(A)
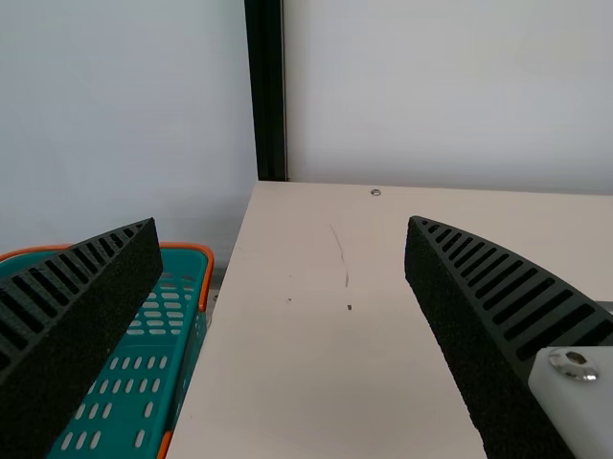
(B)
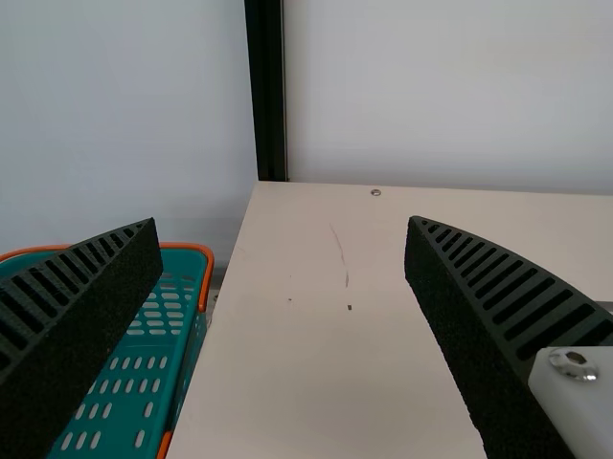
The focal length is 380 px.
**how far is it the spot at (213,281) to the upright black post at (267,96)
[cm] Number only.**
30.7

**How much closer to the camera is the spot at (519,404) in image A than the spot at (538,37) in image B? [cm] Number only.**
39.2

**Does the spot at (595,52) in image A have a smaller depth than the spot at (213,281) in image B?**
Yes.

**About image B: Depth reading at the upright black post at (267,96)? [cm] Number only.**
47.1

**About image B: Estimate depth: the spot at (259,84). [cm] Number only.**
46.0

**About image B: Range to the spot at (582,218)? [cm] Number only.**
47.9

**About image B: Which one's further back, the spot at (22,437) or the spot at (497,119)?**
spot at (497,119)

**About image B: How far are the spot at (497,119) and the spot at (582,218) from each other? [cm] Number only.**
17.0

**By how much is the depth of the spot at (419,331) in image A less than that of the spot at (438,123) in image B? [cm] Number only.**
18.2

